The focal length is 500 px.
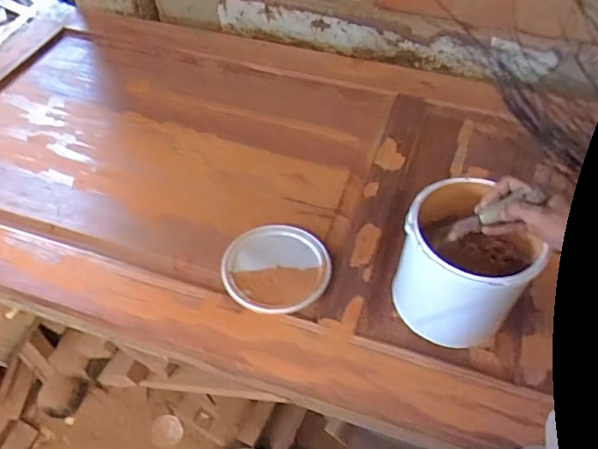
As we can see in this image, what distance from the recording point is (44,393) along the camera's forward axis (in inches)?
48.64

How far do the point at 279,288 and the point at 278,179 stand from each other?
0.248 meters

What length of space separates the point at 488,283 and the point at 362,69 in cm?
76.8

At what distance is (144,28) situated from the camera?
1.346 m

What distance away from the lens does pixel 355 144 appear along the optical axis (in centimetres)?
108.6

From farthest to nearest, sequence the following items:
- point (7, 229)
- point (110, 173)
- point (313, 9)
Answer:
point (313, 9) > point (110, 173) > point (7, 229)

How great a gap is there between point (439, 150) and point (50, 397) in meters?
1.100

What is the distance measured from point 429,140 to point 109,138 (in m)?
0.690

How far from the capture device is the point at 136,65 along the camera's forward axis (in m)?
1.229

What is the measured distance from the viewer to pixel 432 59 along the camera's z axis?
1.355m

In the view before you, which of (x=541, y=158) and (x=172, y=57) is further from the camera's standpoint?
(x=172, y=57)

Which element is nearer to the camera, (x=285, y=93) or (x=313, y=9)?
(x=285, y=93)

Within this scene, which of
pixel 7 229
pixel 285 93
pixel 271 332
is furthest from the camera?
pixel 285 93

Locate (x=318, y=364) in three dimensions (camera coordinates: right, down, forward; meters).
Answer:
(0.028, 0.206, 0.735)

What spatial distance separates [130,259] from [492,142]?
770 mm

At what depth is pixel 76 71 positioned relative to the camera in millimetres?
1235

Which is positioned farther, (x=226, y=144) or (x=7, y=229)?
(x=226, y=144)

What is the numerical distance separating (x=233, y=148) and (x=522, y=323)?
64.4 centimetres

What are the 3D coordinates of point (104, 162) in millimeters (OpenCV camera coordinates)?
(-399, -128, 1025)

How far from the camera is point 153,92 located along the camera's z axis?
1.166 meters

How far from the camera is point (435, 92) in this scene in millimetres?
1191

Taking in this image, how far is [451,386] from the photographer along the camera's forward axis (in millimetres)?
722

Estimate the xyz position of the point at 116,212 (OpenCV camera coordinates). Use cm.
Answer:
(-33.8, -2.3, 92.8)
